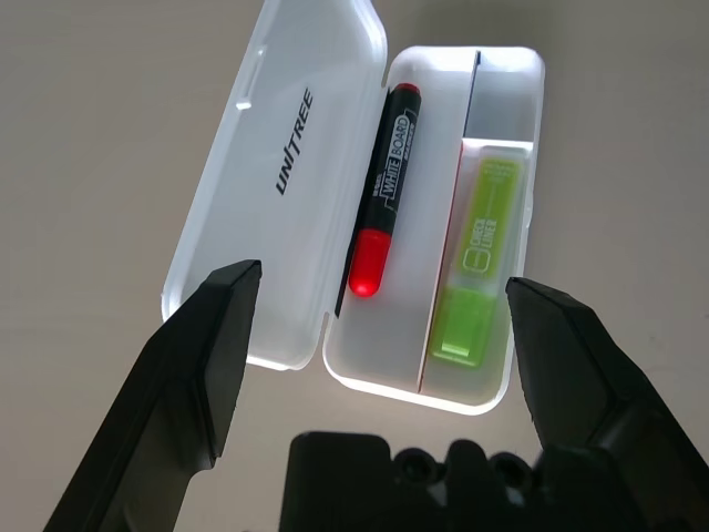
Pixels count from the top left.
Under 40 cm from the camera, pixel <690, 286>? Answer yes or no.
yes
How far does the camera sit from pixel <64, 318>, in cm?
27.6 cm
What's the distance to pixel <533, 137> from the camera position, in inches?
9.4 in
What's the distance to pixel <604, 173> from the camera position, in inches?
9.0 in
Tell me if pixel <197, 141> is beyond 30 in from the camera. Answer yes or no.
no
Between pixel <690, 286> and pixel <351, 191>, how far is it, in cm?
16.9 cm
